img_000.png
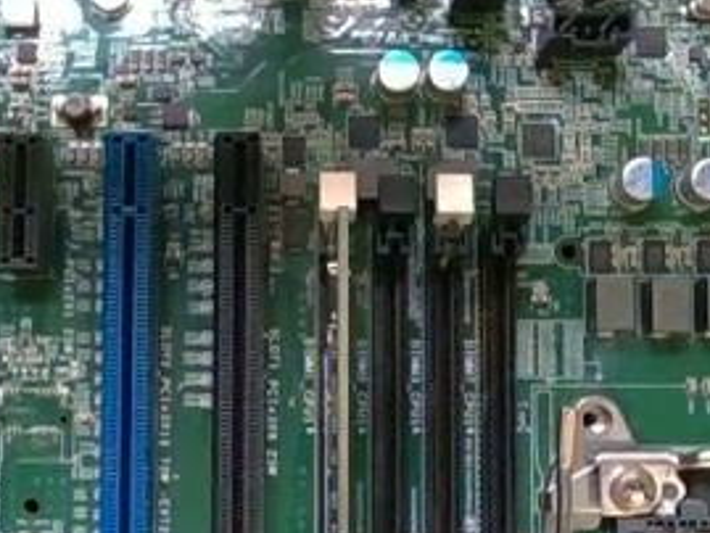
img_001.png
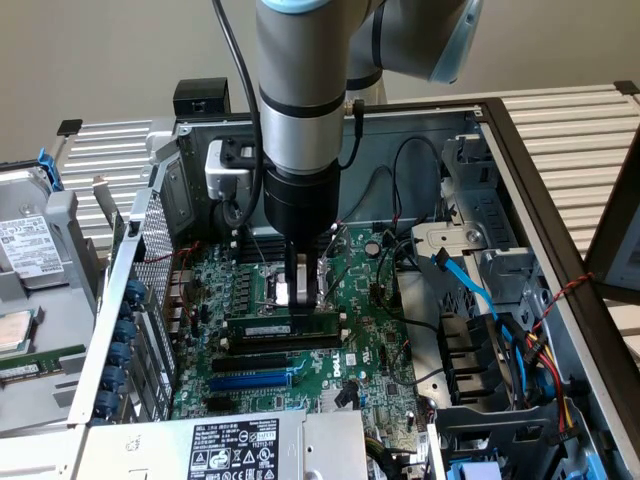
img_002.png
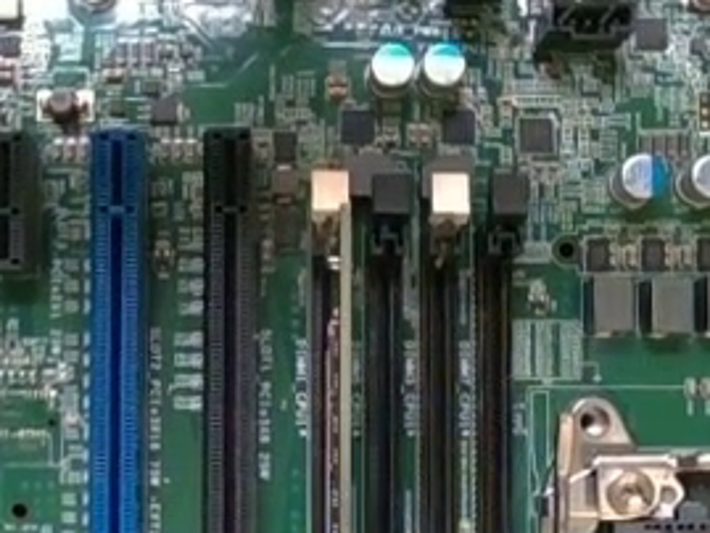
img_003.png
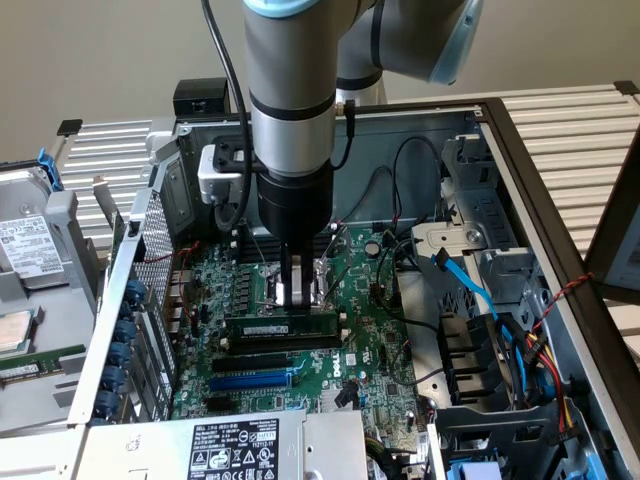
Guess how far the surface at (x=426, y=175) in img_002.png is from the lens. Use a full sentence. Measured from the camera, the surface at (x=426, y=175) in img_002.png is 20 centimetres away.
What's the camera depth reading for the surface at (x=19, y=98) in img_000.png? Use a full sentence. The distance from the camera to the surface at (x=19, y=98) in img_000.png is 20 centimetres.
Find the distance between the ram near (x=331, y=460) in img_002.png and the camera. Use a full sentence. Looking through the camera, the ram near (x=331, y=460) in img_002.png is about 19 centimetres away.
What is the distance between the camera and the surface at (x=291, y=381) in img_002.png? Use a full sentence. Seen from the camera, the surface at (x=291, y=381) in img_002.png lies at a depth of 19 centimetres.
